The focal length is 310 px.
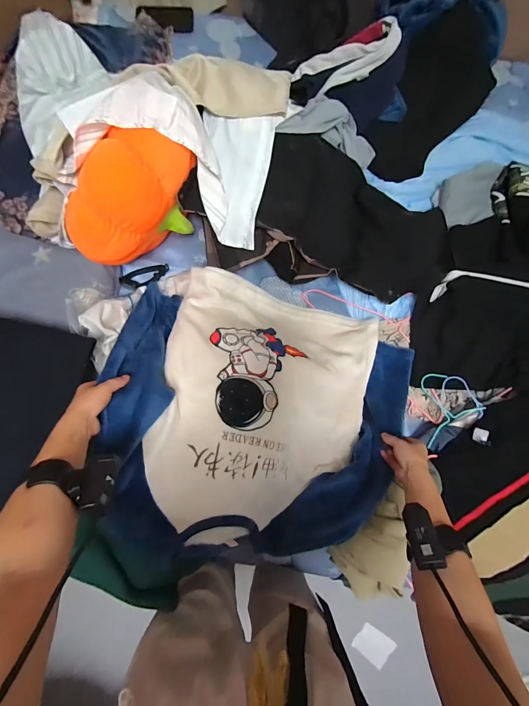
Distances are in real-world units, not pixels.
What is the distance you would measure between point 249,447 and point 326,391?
0.677 feet

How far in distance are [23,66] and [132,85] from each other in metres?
0.441

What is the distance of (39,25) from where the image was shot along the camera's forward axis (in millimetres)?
688

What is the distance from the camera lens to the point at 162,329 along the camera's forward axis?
25.95 inches

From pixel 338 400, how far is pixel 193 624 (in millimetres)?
480

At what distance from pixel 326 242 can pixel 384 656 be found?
145.0 centimetres

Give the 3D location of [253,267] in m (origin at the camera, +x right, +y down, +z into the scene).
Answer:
(-0.028, -0.216, 0.782)

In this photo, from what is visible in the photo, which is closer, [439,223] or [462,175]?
[439,223]

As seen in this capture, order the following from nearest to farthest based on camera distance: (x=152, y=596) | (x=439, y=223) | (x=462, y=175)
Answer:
(x=152, y=596) → (x=439, y=223) → (x=462, y=175)

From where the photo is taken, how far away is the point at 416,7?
76.0 centimetres

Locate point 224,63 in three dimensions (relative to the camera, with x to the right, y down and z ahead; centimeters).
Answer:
(-8.1, -58.6, 62.9)

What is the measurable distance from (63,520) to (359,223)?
711 millimetres

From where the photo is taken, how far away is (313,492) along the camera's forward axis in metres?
0.628

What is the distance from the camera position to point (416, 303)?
0.738m

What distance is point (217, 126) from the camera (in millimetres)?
600

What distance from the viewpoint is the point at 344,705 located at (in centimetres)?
39.0

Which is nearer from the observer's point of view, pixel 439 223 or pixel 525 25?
pixel 439 223

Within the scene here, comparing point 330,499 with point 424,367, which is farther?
point 424,367

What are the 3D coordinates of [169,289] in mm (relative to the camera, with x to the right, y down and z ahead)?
(-233, -157, 766)

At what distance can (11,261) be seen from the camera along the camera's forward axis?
2.205ft

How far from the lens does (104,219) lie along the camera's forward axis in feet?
1.733

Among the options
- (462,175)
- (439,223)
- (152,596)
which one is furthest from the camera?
(462,175)

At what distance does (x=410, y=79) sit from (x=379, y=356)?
72.4 cm
